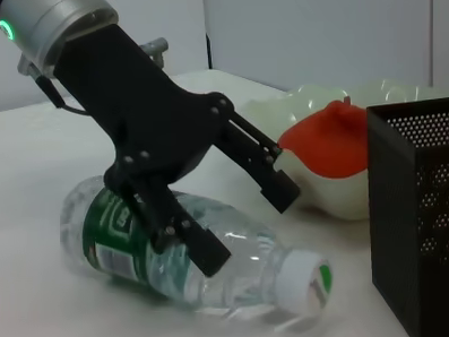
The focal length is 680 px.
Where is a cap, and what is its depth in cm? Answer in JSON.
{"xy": [303, 279], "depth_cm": 34.7}
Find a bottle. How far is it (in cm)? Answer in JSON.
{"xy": [270, 274], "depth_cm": 35.6}
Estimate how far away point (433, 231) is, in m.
0.332
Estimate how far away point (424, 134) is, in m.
0.397
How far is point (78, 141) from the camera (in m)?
0.713
